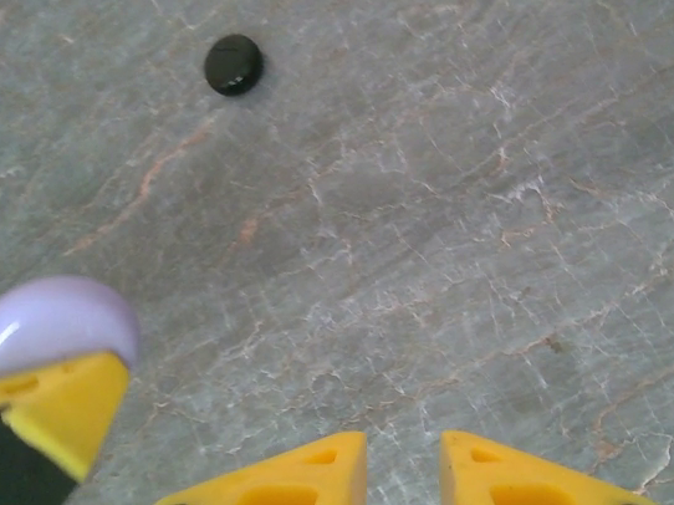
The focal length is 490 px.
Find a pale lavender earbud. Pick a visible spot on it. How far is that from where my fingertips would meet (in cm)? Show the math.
Where the fingertips would meet: at (403, 452), depth ~ 9.3 cm
Pale lavender earbud: at (61, 317), depth ~ 16.3 cm
Ahead = object depth - fingertip depth = 16.3 - 9.3 = 7.0 cm
Right of the fingertips ~ -11.6 cm
Down from the fingertips ~ -1.9 cm
Distance = sqrt(ahead**2 + right**2 + down**2) = sqrt(7.0**2 + (-11.6)**2 + (-1.9)**2) = 13.7 cm
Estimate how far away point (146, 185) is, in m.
0.408
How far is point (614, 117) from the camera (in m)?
0.305
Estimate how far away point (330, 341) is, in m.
0.338
